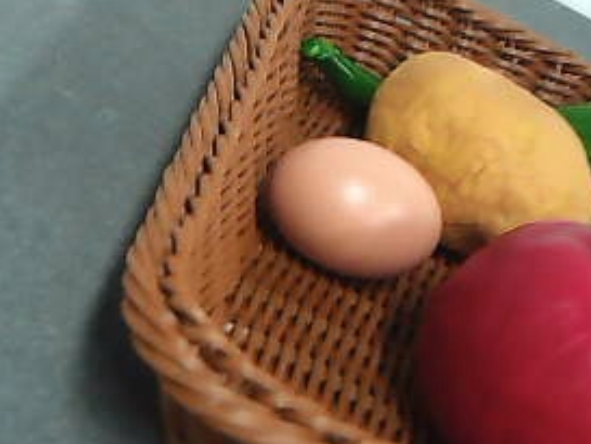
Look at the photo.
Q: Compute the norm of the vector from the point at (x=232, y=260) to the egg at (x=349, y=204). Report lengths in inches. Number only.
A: 1.6
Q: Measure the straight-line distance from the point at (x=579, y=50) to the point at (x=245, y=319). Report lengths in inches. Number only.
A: 18.1
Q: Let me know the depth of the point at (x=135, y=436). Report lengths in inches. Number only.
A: 10.2
